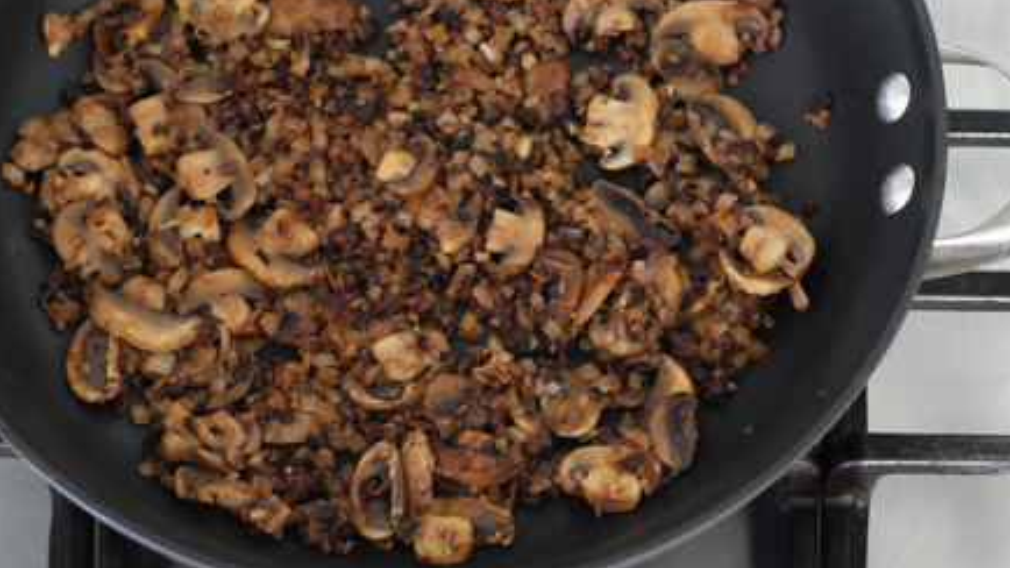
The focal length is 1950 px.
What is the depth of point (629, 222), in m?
0.61
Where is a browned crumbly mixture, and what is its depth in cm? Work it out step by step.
Position in the image: (417, 213)
Opposite edges: (54, 247), (787, 157)
Span in pixels = √((787 − 54)² + (247 − 157)²) = 739 px
Actual span ≈ 23.5 cm
Depth = focal length × actual span ÷ span in pixels = 1950 × 23.5 ÷ 739 = 62.0 cm
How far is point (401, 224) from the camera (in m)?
0.62
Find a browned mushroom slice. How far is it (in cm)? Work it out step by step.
Position in the image: (140, 322)
Opposite edges: (87, 296), (194, 341)
Span in pixels = √((194 − 87)² + (341 − 296)²) = 116 px
Actual span ≈ 3.5 cm
Depth = focal length × actual span ÷ span in pixels = 1950 × 3.5 ÷ 116 = 58.8 cm
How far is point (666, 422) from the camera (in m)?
0.58
